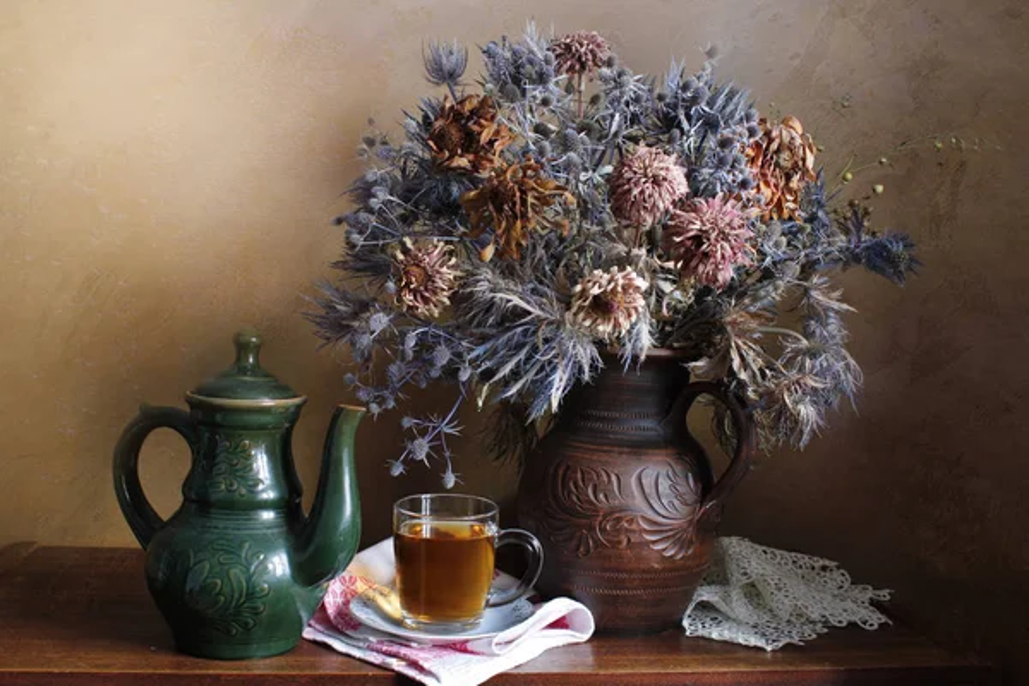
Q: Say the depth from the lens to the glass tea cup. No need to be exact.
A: 1.2 metres
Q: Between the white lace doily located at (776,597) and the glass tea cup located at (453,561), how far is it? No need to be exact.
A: 0.3 metres
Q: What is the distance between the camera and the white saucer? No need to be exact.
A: 1.2 metres
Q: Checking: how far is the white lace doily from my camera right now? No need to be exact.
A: 1.3 metres
